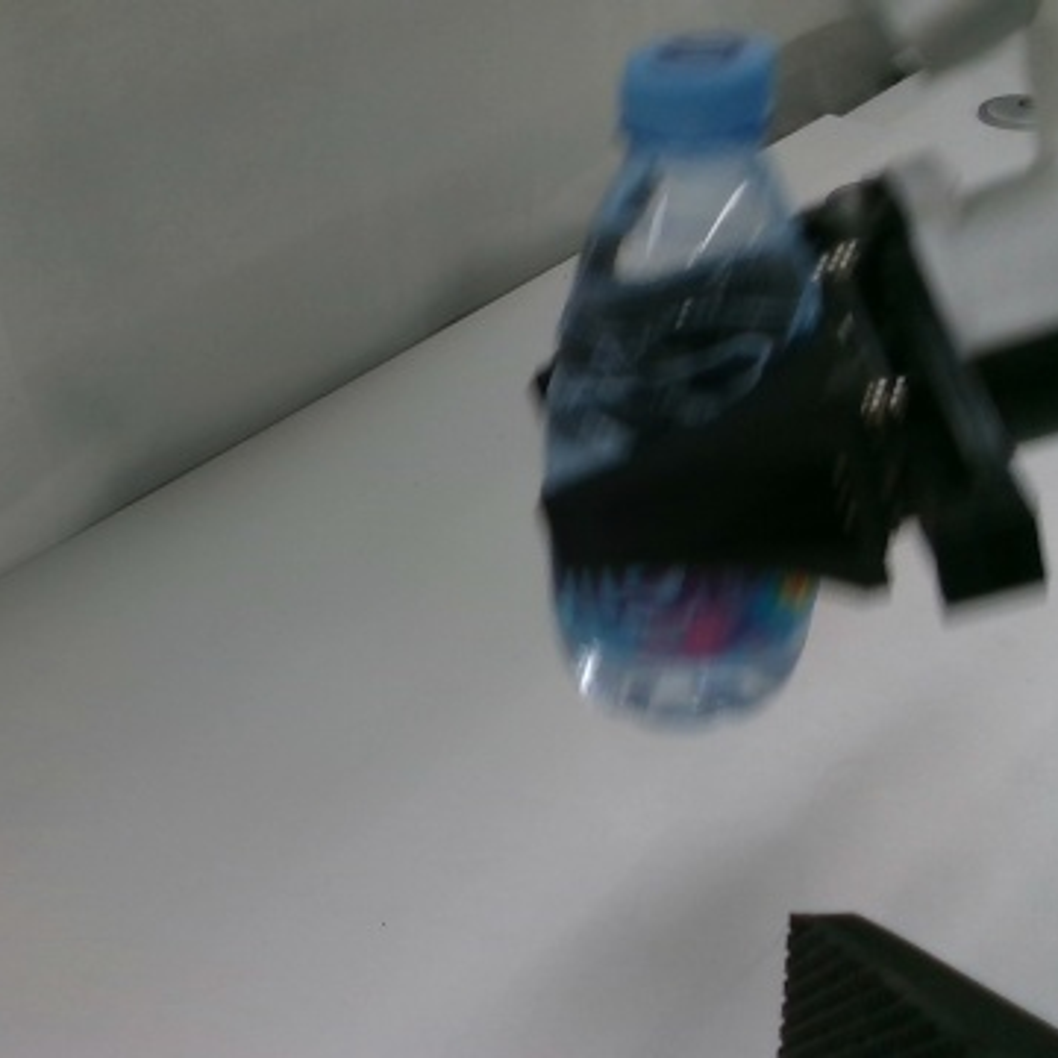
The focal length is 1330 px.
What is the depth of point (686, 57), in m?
0.241
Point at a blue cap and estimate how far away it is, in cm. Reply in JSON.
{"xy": [695, 83], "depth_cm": 23.6}
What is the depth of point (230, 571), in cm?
54.3
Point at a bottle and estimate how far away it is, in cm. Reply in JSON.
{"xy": [695, 277], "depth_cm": 24.0}
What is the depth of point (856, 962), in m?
0.100
